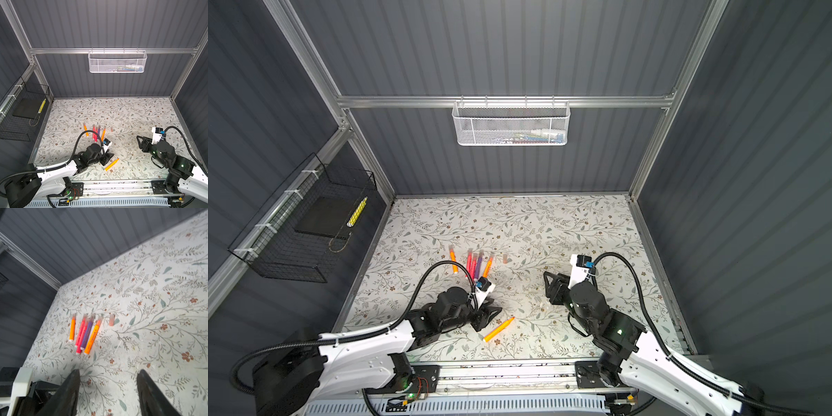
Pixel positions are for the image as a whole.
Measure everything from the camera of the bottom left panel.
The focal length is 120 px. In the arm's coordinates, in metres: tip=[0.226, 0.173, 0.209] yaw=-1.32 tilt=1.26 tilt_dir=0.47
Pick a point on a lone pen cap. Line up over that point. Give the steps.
Lone pen cap: at (111, 319)
Where the gripper would land: (167, 399)
Gap right in the image: about -0.107 m
Gap up in the image: about 0.210 m
Image right, in the arm's axes = (cos(yaw), sin(yaw)) = (cos(-1.32), sin(-1.32)) = (0.248, -0.969)
Image up, in the arm's axes = (-sin(yaw), cos(yaw)) = (0.969, 0.248)
Move = gap right * image right + gap up * image up = -0.107 * (0.248, -0.969) + 0.210 * (0.969, 0.248) = (0.177, 0.156) m
Goal = tip + move = (0.226, 0.173) + (0.177, 0.156) = (0.403, 0.329) m
Distance to move = sqrt(0.177^2 + 0.156^2) = 0.236 m
Lined up to begin with (within 0.02 m)? 0.236 >= 0.02, so no
